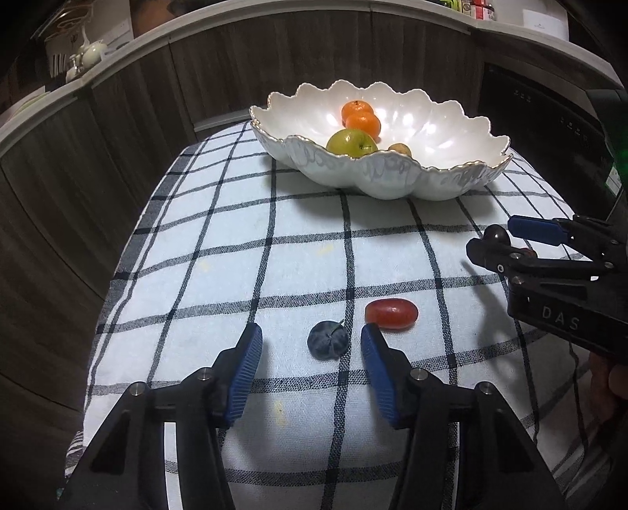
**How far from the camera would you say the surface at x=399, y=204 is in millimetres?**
198 mm

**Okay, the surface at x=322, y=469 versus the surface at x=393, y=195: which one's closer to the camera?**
the surface at x=322, y=469

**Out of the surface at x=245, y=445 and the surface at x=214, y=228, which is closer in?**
the surface at x=245, y=445

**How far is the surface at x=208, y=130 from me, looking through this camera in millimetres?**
642 mm

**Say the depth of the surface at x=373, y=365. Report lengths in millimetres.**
95 mm

